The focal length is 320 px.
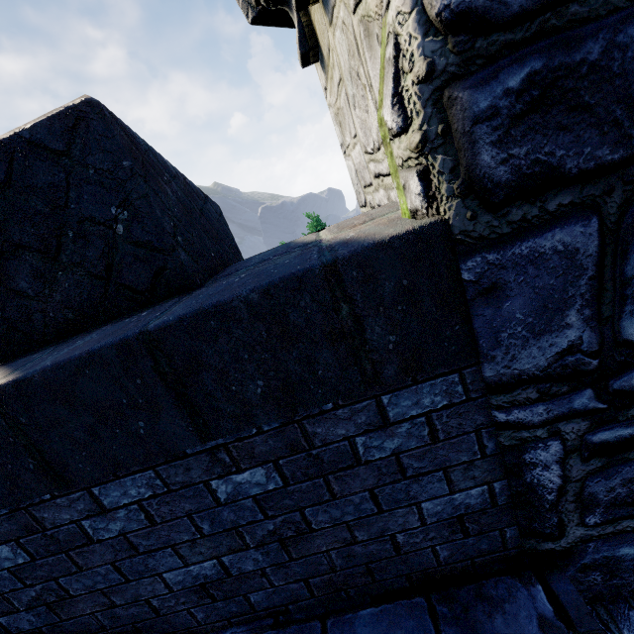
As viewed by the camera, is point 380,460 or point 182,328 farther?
point 380,460

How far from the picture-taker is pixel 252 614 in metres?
1.69

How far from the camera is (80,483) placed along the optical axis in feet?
4.50

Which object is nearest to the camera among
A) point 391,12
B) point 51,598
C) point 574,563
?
point 391,12

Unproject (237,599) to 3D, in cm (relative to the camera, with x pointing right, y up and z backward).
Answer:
(-41, -147, -164)

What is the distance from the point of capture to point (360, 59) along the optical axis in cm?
179

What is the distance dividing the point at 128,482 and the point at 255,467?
56cm

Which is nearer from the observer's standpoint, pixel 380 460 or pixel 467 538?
pixel 380 460

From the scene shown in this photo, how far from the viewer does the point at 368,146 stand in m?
2.34

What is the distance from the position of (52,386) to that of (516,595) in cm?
216

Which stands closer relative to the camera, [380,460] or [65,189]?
[380,460]

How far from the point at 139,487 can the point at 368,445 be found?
101 cm

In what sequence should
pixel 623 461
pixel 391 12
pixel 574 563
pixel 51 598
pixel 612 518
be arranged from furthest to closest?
1. pixel 51 598
2. pixel 574 563
3. pixel 612 518
4. pixel 623 461
5. pixel 391 12

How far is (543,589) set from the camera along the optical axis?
1.42 m

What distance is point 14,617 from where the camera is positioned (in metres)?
1.68

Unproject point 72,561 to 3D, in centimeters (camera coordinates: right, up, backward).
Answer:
(-119, -119, -154)

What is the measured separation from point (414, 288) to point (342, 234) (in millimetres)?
572

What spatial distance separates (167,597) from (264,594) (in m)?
0.50

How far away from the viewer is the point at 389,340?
1.15 metres

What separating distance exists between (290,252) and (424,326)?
2.65ft

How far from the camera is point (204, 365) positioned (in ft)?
3.87

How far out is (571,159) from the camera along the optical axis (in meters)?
0.92

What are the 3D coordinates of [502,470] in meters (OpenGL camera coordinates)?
(0.80, -0.66, -1.36)
